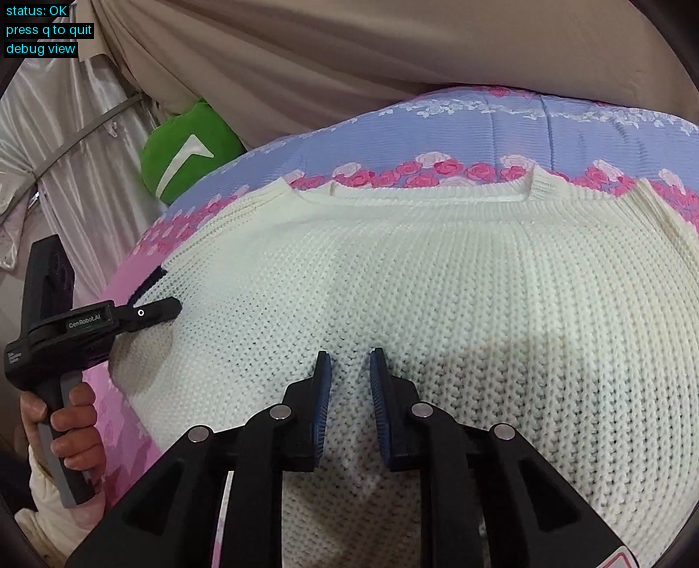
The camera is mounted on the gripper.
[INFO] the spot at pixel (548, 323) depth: 91 mm
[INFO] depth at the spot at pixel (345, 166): 292 mm
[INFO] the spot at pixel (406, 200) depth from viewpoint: 201 mm
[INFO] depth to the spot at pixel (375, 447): 90 mm
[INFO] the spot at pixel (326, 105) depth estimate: 448 mm
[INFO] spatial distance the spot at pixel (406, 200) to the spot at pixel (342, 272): 91 mm
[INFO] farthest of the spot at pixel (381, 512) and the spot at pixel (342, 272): the spot at pixel (342, 272)
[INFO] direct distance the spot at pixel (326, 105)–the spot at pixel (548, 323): 542 mm
